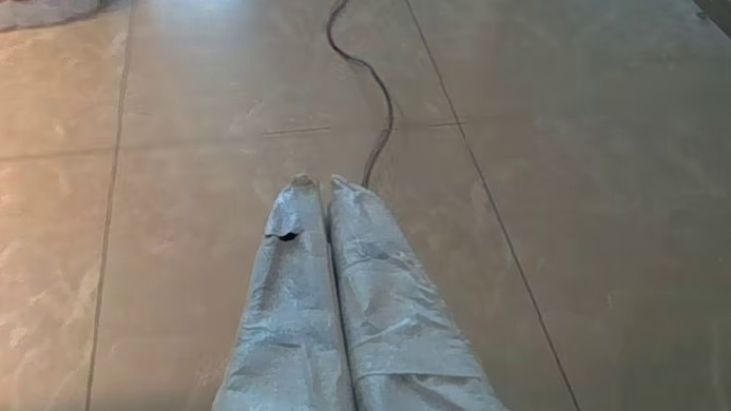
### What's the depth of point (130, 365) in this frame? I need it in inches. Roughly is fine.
34 inches

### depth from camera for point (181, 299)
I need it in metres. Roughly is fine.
0.95 metres

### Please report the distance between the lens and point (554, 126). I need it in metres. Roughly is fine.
1.27 metres

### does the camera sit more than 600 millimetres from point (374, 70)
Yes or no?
Yes

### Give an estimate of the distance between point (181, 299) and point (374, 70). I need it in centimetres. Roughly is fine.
64 centimetres

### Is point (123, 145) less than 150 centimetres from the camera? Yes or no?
Yes

